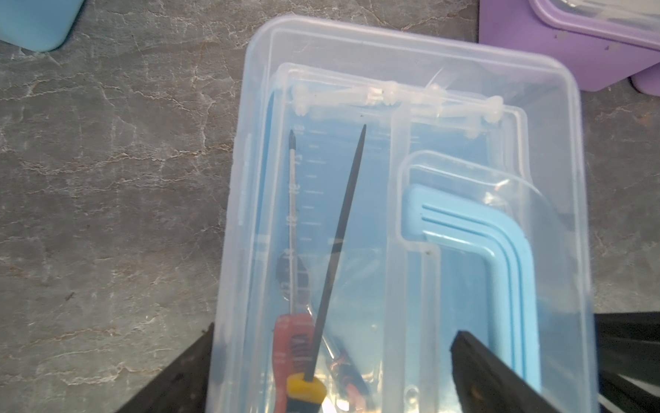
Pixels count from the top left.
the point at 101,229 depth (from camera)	0.190 m.
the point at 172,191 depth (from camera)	0.199 m.
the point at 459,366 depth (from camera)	0.090 m.
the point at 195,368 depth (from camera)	0.078 m.
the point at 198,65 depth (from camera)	0.212 m.
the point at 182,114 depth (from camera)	0.206 m.
